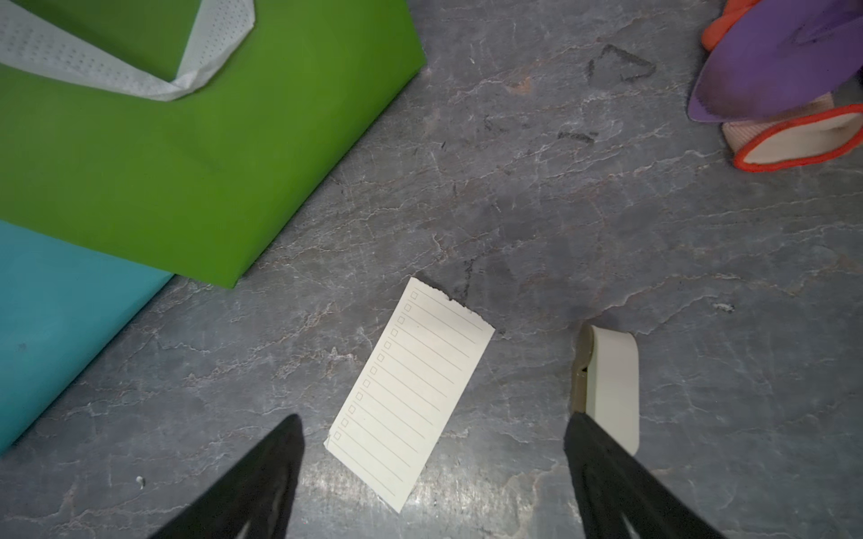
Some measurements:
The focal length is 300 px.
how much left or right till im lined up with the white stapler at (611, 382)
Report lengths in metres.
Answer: 0.10 metres right or so.
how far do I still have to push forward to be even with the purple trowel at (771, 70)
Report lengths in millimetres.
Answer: 177 millimetres.
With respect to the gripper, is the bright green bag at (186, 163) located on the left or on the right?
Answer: I'd say left.
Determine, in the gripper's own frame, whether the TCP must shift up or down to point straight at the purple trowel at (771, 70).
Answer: In gripper coordinates, the vertical direction toward the purple trowel at (771, 70) is up.
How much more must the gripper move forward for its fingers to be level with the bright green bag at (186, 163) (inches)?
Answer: Estimated 4 inches.
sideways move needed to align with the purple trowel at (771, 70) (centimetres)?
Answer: 23 centimetres right, approximately.
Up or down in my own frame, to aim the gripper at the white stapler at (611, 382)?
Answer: In gripper coordinates, pointing straight at the white stapler at (611, 382) requires the gripper to move down.
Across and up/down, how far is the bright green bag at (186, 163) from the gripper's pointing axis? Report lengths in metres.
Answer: Move the gripper 0.14 metres left and 0.06 metres up.
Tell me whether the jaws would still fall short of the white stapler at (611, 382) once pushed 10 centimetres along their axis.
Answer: No.
